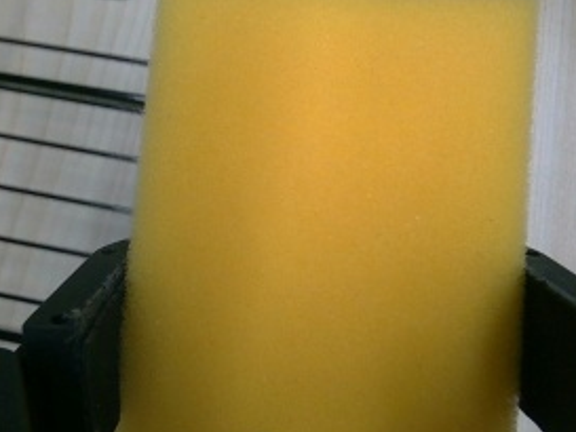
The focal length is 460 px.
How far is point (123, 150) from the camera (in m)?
0.190
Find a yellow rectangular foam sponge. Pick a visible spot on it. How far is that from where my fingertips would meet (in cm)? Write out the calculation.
Where the fingertips would meet: at (311, 266), depth ≈ 11.4 cm
Yellow rectangular foam sponge: at (325, 256), depth ≈ 7.2 cm
Ahead = object depth − fingertip depth = 7.2 − 11.4 = -4.2 cm
Right of the fingertips ≈ -0.1 cm
Down from the fingertips ≈ -0.4 cm
Distance = √(ahead² + right² + down²) = √((-4.2)² + (-0.1)² + (-0.4)²) = 4.2 cm
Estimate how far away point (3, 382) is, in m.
0.060
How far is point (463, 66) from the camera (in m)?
0.074
